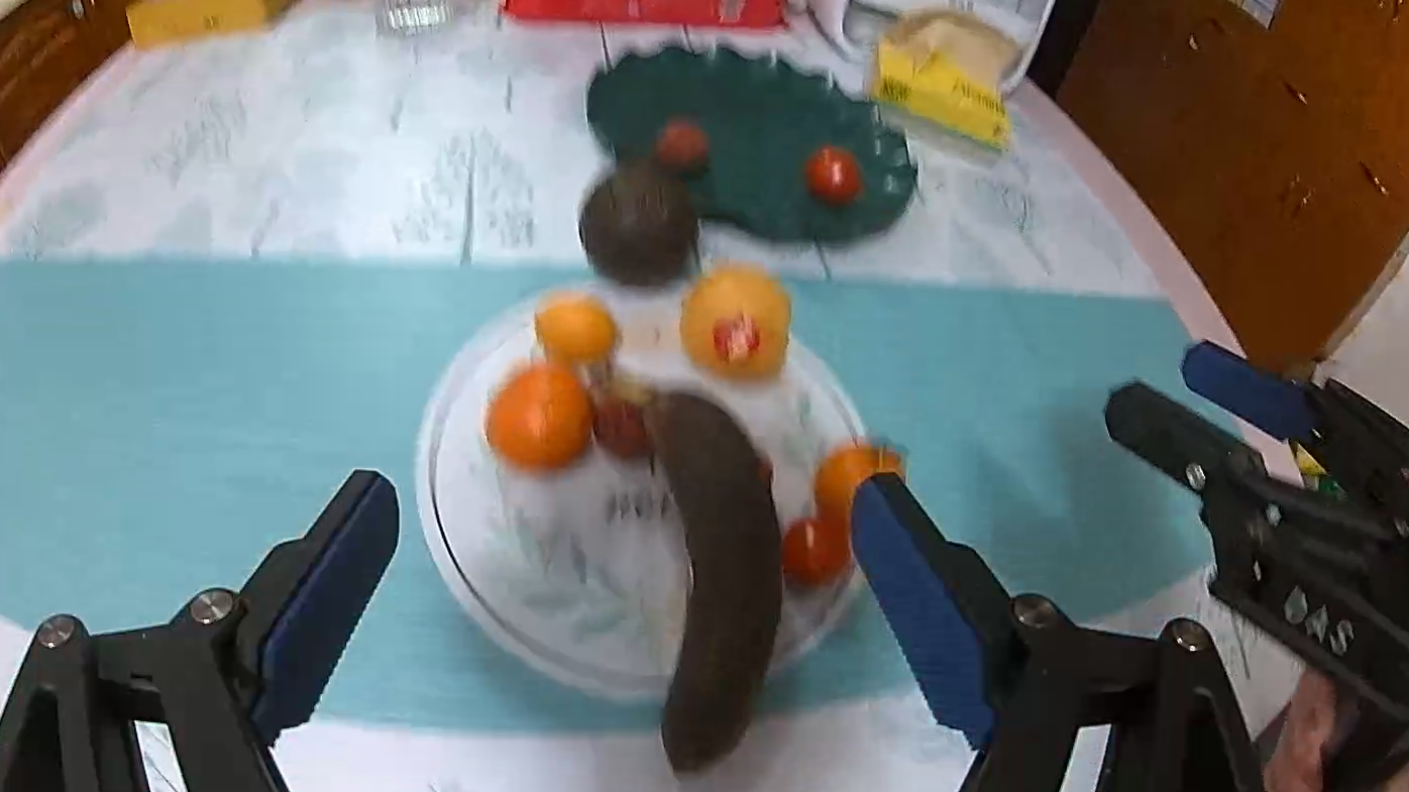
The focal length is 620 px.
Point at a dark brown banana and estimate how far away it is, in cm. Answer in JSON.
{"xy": [723, 568], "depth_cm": 19.6}
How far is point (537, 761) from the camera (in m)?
0.17
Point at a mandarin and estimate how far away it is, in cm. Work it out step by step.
Location: (538, 417)
Edges: (503, 463), (579, 377)
Span in the image = sqrt((579 - 503)^2 + (463 - 377)^2) = 115 px
Actual span ≈ 4.4 cm
Depth = focal length * actual span / span in the image = 620 * 4.4 / 115 = 23.7 cm
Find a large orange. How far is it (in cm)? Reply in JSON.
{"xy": [735, 321], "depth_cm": 26.3}
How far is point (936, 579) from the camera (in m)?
0.08
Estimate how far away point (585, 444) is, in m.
0.24
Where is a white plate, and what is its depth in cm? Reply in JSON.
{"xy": [521, 578], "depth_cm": 22.1}
